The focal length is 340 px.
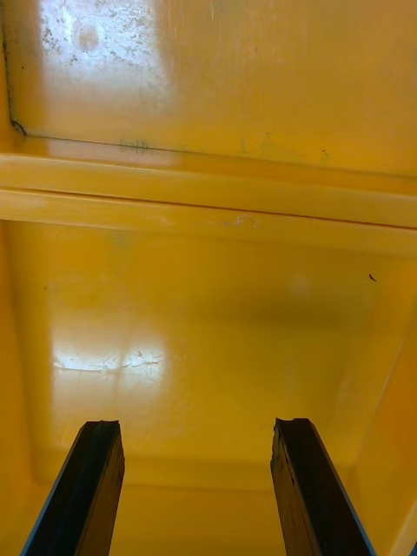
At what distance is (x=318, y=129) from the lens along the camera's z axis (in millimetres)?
210

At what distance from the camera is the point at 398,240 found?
6.67 inches

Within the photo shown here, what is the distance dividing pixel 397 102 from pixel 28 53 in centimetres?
21.9

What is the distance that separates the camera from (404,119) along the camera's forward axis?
208 mm

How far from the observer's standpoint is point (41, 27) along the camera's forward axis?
18.8 cm

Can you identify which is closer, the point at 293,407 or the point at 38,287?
the point at 38,287

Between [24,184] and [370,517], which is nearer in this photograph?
[24,184]

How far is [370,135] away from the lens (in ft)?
0.69

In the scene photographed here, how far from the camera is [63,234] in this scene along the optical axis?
23.2cm

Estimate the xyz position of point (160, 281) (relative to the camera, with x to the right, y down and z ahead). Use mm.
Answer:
(-29, 9, 246)

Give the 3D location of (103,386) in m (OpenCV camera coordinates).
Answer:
(-0.080, 0.097, 0.282)

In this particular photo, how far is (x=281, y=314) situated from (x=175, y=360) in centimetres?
9.1

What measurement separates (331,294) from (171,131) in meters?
0.16

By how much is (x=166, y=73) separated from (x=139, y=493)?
35.3 cm

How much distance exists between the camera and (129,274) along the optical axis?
0.24 m

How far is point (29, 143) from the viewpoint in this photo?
20.5 centimetres

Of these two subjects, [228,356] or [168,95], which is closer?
[168,95]
